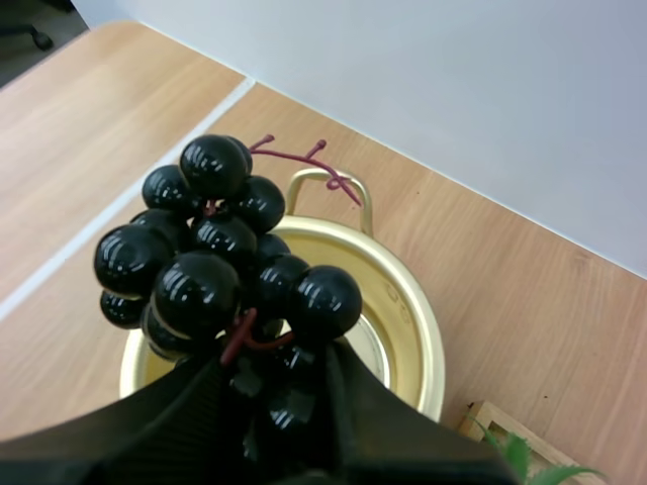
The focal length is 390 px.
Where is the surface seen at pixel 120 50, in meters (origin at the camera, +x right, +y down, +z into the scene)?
(-0.228, -0.218, 0.430)

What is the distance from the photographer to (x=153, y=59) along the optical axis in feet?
1.379

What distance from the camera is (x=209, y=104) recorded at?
1.261 feet

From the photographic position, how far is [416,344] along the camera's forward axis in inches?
7.89

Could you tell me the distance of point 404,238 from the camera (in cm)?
30.6

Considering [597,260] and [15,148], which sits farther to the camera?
[15,148]

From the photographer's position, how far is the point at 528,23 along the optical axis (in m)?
0.199

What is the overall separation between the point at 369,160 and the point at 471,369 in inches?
7.39

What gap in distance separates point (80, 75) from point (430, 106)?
0.373 metres

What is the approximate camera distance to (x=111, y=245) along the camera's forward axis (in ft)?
0.332

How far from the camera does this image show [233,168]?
0.117 meters

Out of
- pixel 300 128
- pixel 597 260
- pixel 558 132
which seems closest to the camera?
pixel 558 132

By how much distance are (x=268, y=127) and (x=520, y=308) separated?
0.263 meters

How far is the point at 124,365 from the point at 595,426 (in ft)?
0.913

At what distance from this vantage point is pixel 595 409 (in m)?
0.245

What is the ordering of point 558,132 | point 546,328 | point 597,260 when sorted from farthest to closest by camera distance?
point 597,260 → point 546,328 → point 558,132

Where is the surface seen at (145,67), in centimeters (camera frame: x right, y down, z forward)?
(-19.3, -19.2, 41.5)

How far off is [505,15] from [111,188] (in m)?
0.325

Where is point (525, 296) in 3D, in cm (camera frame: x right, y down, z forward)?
(14.3, 3.6, 28.0)

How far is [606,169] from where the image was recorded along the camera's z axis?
23.5 cm

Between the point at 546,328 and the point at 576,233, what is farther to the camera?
the point at 576,233

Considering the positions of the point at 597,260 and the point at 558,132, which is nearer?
the point at 558,132

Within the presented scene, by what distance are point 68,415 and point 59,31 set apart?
1917 millimetres
